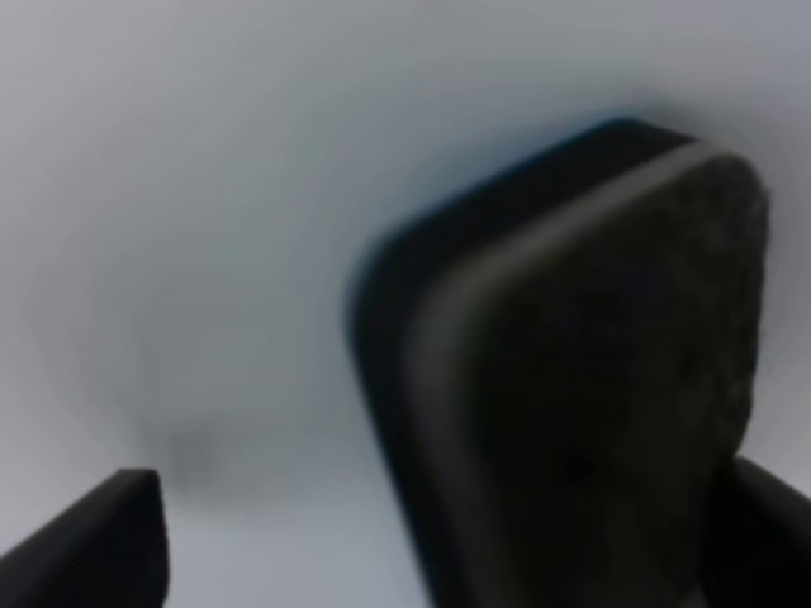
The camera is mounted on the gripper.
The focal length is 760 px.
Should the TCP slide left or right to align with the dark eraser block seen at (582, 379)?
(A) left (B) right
(B) right
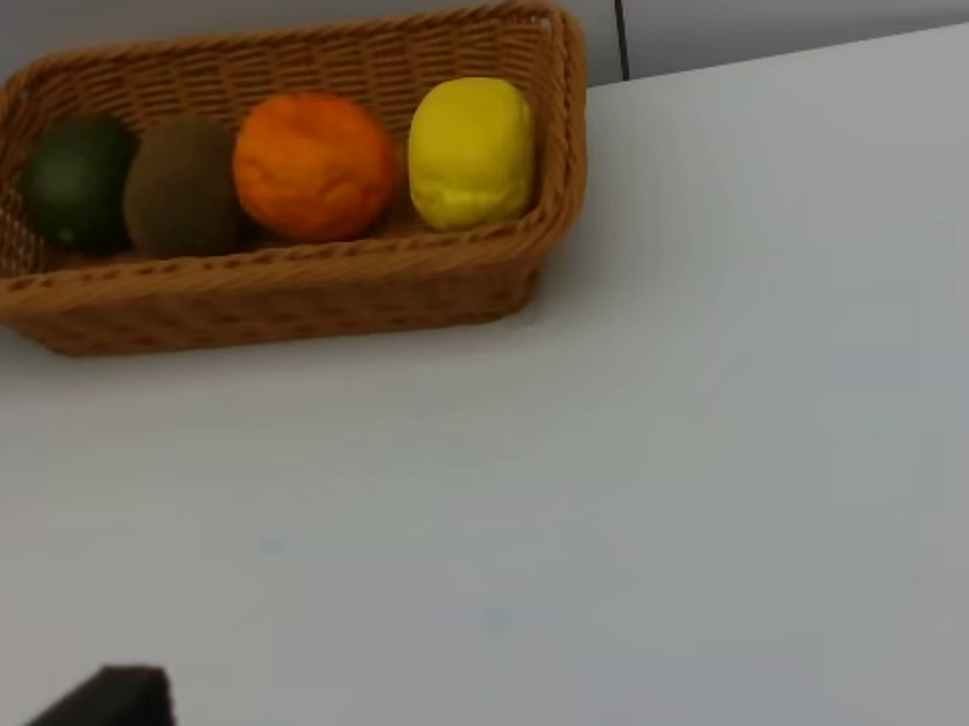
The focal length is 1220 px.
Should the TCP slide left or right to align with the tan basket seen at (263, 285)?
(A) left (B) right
(A) left
